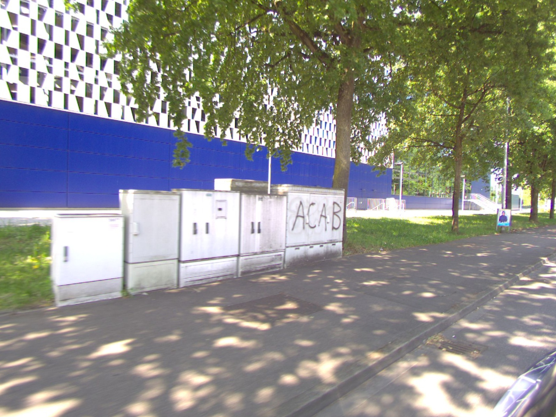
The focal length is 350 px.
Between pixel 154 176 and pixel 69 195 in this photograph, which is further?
pixel 154 176

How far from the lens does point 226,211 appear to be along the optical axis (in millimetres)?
5793

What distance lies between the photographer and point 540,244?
13.5 m

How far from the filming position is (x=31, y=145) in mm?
15592

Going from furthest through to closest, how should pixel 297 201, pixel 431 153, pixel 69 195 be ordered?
pixel 431 153
pixel 69 195
pixel 297 201

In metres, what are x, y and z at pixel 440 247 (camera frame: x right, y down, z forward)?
(5.13, 1.20, 11.45)

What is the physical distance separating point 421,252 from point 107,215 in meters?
8.39

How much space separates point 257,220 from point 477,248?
868cm

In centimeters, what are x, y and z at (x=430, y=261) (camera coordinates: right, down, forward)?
(354, 120, 841)

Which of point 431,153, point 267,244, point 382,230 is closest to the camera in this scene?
point 267,244

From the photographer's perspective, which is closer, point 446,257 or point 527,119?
point 446,257

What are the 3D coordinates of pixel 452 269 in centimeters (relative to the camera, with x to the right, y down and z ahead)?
(371, 125, 775)

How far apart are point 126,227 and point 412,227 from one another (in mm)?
14884

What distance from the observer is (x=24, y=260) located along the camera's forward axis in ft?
17.0

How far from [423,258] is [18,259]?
859 centimetres

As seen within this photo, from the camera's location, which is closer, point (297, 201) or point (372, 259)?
point (297, 201)

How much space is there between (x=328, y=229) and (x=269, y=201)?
78.6 inches

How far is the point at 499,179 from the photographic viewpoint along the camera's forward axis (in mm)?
21963

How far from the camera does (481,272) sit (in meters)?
7.59

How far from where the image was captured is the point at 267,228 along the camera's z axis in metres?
6.47

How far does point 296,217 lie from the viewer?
23.4 feet

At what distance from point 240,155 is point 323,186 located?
1800 cm

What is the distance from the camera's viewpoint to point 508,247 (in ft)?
41.1
